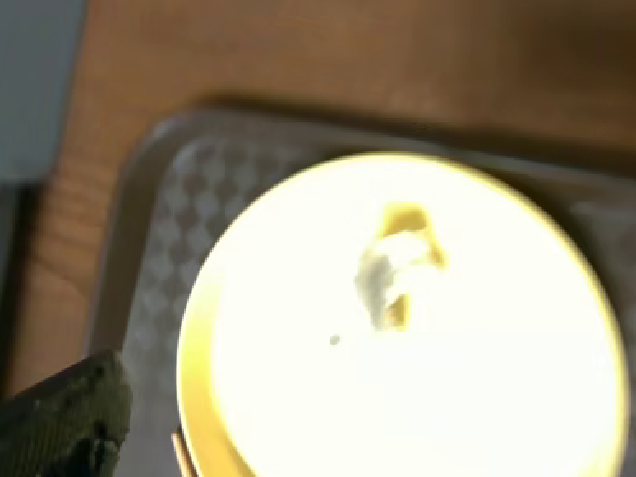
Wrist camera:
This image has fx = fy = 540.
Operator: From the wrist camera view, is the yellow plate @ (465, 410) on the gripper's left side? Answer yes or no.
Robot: No
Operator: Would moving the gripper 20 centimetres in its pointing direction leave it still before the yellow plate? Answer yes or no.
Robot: No
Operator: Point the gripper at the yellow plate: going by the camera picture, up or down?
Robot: Down, as the camera sees it.
